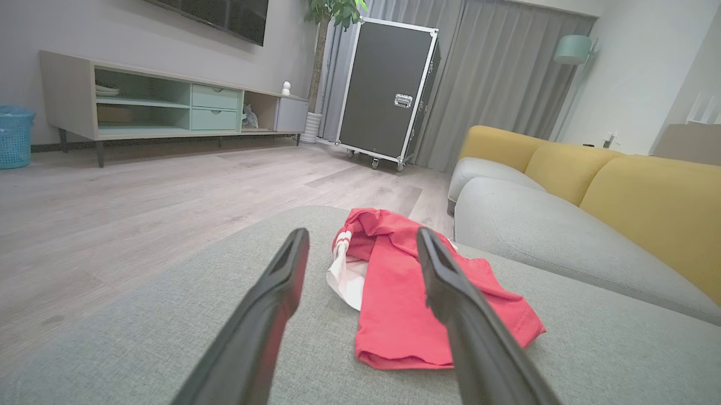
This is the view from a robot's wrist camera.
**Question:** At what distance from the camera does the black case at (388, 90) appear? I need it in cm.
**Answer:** 250.8

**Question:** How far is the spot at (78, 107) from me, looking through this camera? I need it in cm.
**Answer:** 120.9

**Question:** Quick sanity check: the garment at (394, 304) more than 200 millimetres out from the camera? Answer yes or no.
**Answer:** Yes.

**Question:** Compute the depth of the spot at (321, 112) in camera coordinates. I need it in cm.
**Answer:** 368.0

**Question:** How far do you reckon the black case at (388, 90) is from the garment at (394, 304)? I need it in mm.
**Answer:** 2563

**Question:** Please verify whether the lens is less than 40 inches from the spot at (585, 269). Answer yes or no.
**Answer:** Yes.

